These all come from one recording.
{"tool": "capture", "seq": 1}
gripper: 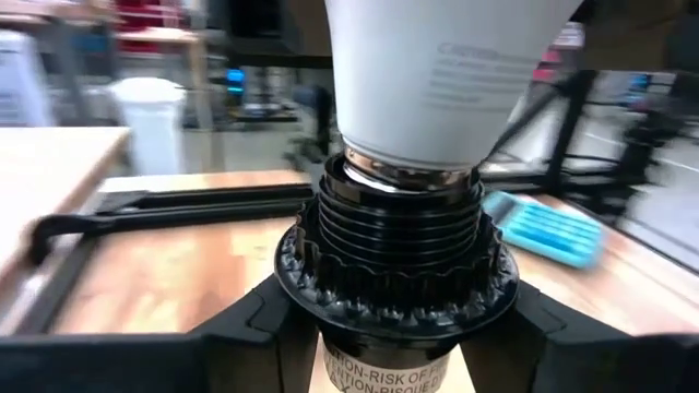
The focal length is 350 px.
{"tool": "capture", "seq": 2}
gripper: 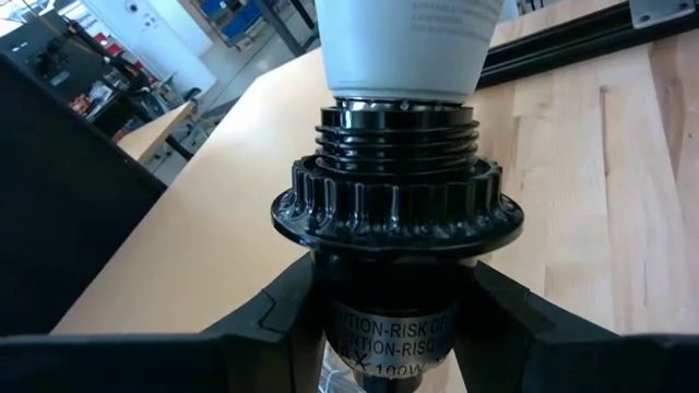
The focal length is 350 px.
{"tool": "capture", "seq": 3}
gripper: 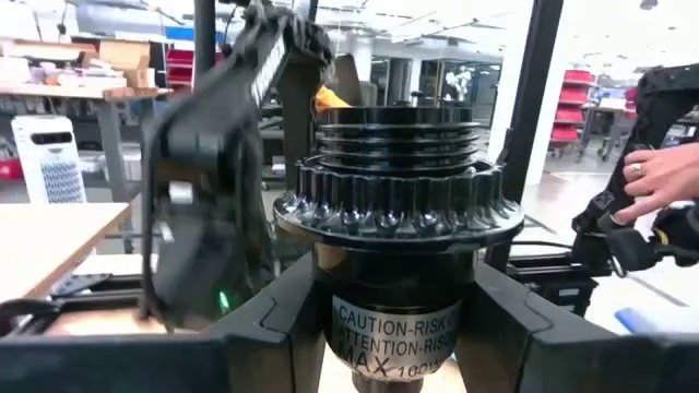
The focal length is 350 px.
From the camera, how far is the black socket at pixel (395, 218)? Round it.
roughly 7 cm
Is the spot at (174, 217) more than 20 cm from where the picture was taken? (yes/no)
yes
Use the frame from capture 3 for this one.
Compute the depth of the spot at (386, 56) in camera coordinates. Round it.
roughly 462 cm
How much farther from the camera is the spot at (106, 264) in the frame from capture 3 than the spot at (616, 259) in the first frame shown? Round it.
15 cm
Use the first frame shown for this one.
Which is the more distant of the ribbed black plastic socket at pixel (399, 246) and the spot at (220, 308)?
the spot at (220, 308)
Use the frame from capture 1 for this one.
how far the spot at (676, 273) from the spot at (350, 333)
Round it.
roughly 61 cm
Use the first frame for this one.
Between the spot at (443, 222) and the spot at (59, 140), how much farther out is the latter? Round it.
roughly 65 cm
